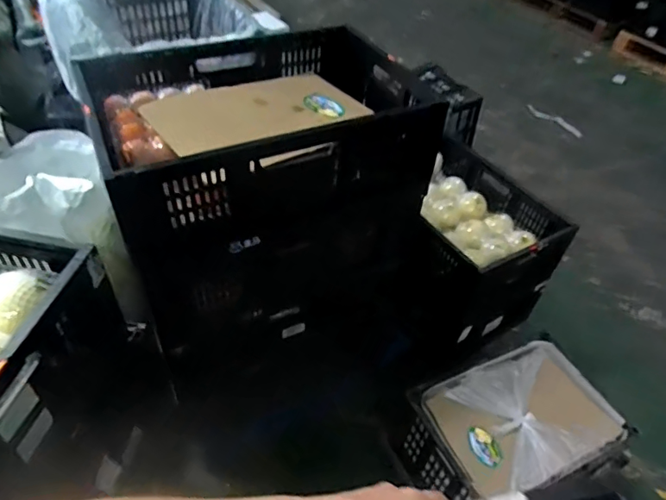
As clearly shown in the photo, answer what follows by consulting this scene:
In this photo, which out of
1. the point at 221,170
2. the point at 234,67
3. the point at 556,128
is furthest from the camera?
the point at 556,128

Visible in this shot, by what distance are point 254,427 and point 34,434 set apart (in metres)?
0.66

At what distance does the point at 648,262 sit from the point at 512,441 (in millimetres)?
1192

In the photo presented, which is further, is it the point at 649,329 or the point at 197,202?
the point at 649,329

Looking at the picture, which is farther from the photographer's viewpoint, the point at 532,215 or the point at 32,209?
the point at 532,215

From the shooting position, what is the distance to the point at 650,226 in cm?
204.2

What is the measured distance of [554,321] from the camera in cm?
166.7

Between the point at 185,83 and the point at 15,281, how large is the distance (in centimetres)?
55.1

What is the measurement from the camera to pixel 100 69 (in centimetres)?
97.1

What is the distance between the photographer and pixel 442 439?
113.2cm

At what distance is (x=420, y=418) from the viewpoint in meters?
1.16

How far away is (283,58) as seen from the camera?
3.571ft

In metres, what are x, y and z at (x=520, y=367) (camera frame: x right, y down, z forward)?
(0.485, 0.305, 1.255)

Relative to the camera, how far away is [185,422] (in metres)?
1.06

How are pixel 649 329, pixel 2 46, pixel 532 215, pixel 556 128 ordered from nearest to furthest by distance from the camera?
pixel 532 215 → pixel 649 329 → pixel 2 46 → pixel 556 128

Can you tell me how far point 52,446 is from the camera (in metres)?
0.66

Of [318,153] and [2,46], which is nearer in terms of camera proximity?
[318,153]

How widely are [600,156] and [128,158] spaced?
7.728 ft

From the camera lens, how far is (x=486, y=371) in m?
1.23

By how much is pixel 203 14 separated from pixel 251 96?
55.0cm

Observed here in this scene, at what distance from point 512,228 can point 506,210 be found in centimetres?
11.8

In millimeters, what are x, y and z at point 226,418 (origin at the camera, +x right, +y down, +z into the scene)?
(-250, 396, 1138)

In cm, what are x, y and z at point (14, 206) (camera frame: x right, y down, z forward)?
(-60.0, -8.2, 91.2)
